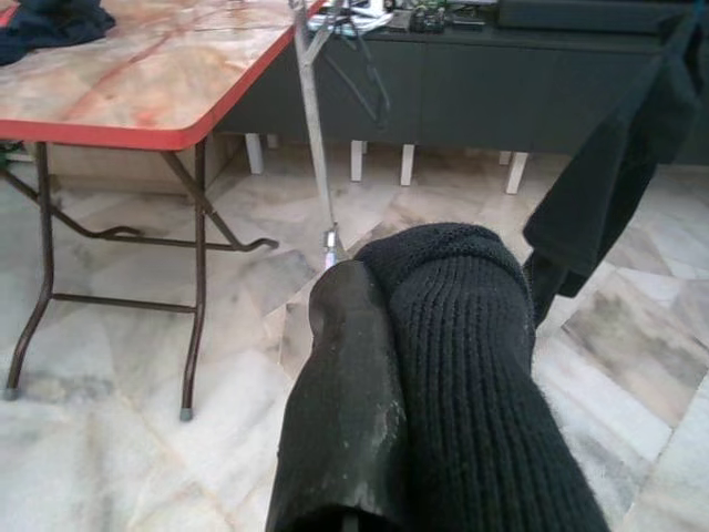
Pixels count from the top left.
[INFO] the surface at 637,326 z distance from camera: 116 centimeters.
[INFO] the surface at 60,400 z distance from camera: 97 centimeters.
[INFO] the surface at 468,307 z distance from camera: 7 centimeters.
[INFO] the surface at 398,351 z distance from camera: 7 centimeters.
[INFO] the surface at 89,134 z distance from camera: 41 centimeters.
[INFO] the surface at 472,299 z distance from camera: 7 centimeters.
